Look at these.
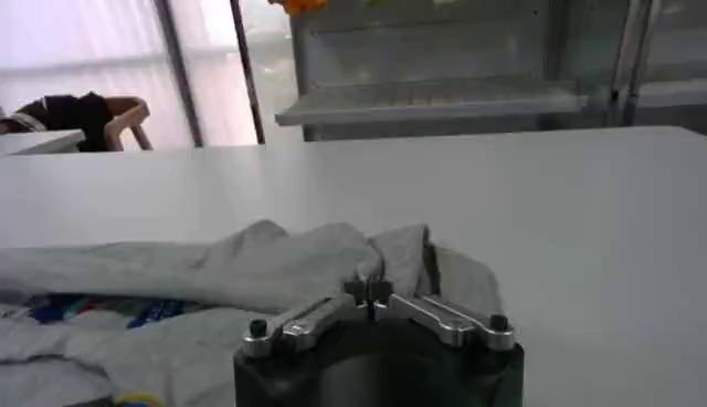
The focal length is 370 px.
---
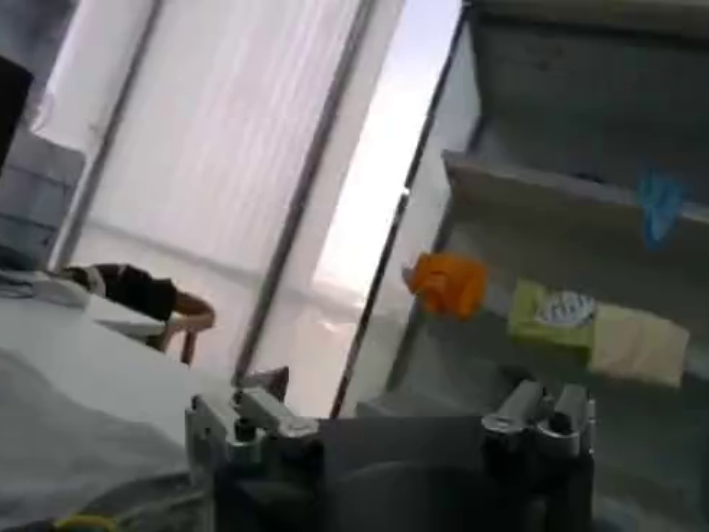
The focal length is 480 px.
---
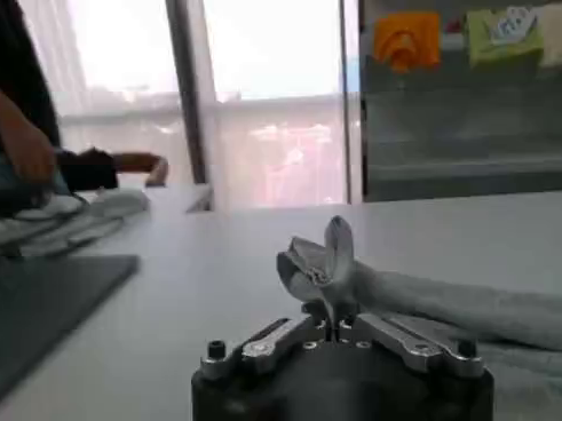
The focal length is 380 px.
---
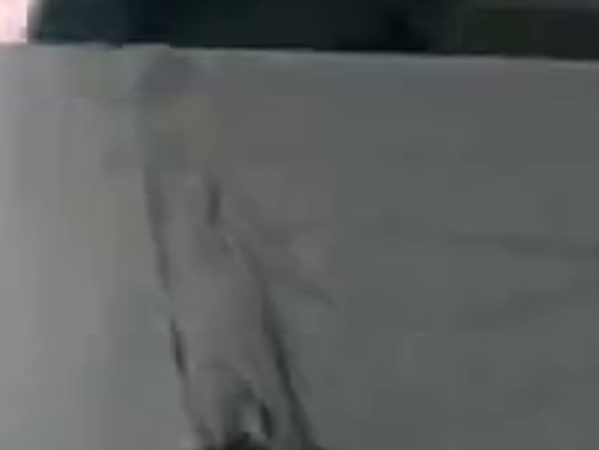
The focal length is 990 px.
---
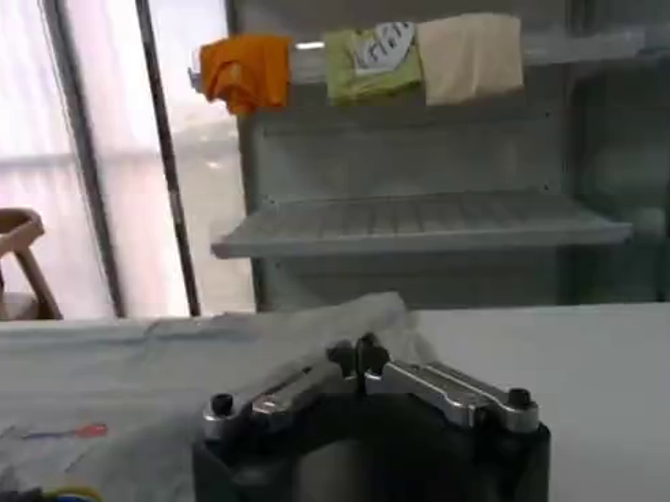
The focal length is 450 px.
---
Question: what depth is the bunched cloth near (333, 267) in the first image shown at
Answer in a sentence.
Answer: The camera is 10.7 inches from the bunched cloth near (333, 267) in the first image shown.

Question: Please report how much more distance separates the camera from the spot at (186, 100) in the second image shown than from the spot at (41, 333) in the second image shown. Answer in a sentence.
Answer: The spot at (186, 100) in the second image shown sits 68.8 inches further back.

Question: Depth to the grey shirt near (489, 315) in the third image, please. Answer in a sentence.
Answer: I'd estimate 11.0 inches.

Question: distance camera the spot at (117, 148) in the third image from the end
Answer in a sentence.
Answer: I'd estimate 72.9 inches.

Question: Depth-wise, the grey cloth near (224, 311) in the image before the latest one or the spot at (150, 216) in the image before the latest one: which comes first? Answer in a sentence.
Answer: The grey cloth near (224, 311) in the image before the latest one is closer.

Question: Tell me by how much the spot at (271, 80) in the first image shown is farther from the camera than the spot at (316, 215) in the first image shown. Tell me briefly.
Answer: Roughly 34.5 inches.

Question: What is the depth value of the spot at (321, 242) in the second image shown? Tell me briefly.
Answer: Roughly 79.7 inches.

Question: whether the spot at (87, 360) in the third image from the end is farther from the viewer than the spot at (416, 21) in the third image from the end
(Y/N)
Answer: N.

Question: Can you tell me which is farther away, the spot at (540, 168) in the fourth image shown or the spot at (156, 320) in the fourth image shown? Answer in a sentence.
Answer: The spot at (540, 168) in the fourth image shown lies farther out.

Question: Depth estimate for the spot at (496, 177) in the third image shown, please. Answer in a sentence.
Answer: It's roughly 55.6 inches from the lens.

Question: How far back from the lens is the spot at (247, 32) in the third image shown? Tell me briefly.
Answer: Close to 63.8 inches.

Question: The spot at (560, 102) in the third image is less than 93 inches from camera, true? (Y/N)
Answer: Y.

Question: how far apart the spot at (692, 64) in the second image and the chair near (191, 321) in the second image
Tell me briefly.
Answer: Straight line: 67.4 inches.

